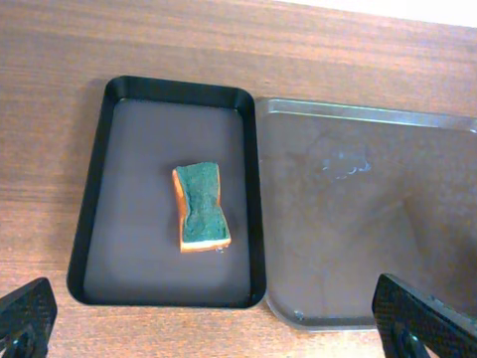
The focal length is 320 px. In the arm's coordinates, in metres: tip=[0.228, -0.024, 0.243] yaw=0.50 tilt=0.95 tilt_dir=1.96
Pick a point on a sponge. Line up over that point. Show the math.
Sponge: pixel (203, 208)
Going straight down, the gripper lands at: (175, 331)
Gap right in the image ≈ 0.021 m
Gap up in the image ≈ 0.121 m
Image right, in the arm's axes = (cos(yaw), sin(yaw)) = (cos(0.50), sin(0.50)) = (0.878, 0.479)
Image up, in the arm's axes = (-sin(yaw), cos(yaw)) = (-0.479, 0.878)
Move = gap right · image right + gap up · image up = 0.021 · (0.878, 0.479) + 0.121 · (-0.479, 0.878) = (-0.040, 0.116) m
New position = tip + move = (0.228, -0.024) + (-0.040, 0.116) = (0.188, 0.092) m
Length of the move = √((-0.040)² + 0.116²) = 0.123 m
Already lined up (within 0.02 m)? 0.123 ≥ 0.02, so no
